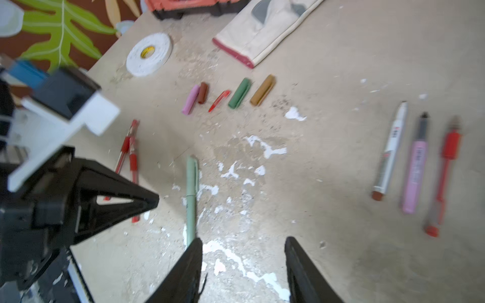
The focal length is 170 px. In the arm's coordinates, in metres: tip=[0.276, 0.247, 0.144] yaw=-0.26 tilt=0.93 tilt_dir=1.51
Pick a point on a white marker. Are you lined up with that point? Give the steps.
White marker: pixel (390, 149)
Where the gripper would land if lowered straight down: (269, 242)
Offset right in the picture ≈ 0.152 m
Offset up in the picture ≈ 0.095 m
Picture right, in the arm's axes = (cos(yaw), sin(yaw)) = (cos(-0.26), sin(-0.26)) = (0.966, -0.257)
Picture up, in the arm's axes = (-sin(yaw), cos(yaw)) = (0.257, 0.966)
Move = offset right * picture right + offset up * picture up = 0.152 * (0.966, -0.257) + 0.095 * (0.257, 0.966) = (0.171, 0.053) m
Goal = tip + move = (0.276, 0.247) + (0.171, 0.053) = (0.447, 0.300) m
Distance to move = sqrt(0.171^2 + 0.053^2) = 0.179 m
Lined up (within 0.02 m)? 0.179 >= 0.02, so no
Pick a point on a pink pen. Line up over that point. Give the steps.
Pink pen: pixel (416, 167)
Where the gripper would land if lowered straight down: (269, 242)
Offset right in the picture ≈ 0.169 m
Offset up in the picture ≈ 0.073 m
Picture right, in the arm's axes = (cos(yaw), sin(yaw)) = (cos(-0.26), sin(-0.26)) = (0.966, -0.257)
Picture up, in the arm's axes = (-sin(yaw), cos(yaw)) = (0.257, 0.966)
Move = offset right * picture right + offset up * picture up = 0.169 * (0.966, -0.257) + 0.073 * (0.257, 0.966) = (0.182, 0.027) m
Goal = tip + move = (0.276, 0.247) + (0.182, 0.027) = (0.458, 0.274) m
Distance to move = sqrt(0.182^2 + 0.027^2) = 0.184 m
Already lined up (within 0.02 m)? 0.184 >= 0.02, so no
